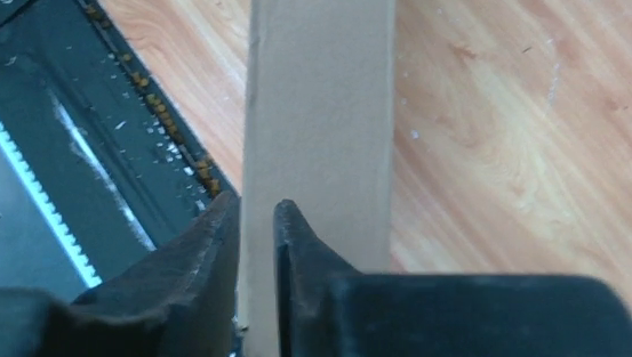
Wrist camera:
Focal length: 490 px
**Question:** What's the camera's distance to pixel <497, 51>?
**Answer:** 37.3 cm.

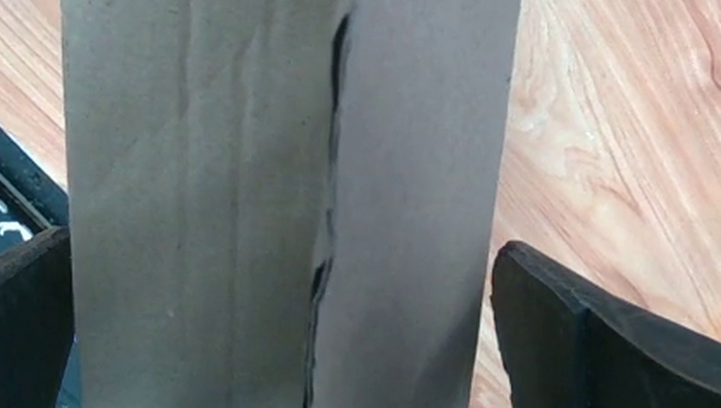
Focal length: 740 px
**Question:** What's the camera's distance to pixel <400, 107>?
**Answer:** 10.4 cm.

